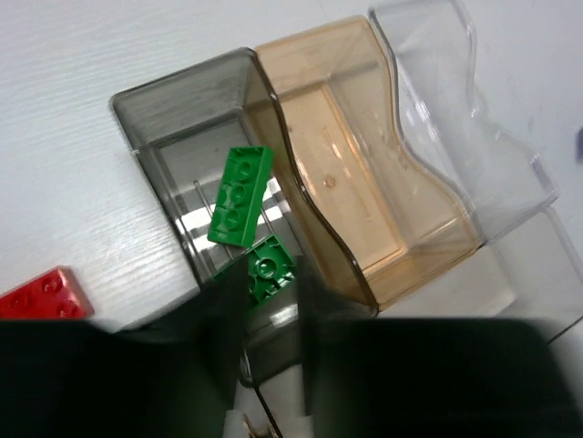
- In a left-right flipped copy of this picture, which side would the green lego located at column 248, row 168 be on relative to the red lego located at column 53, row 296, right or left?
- Left
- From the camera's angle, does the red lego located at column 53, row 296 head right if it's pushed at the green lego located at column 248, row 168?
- Yes
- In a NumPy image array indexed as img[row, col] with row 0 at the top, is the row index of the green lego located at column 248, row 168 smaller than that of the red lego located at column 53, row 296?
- Yes
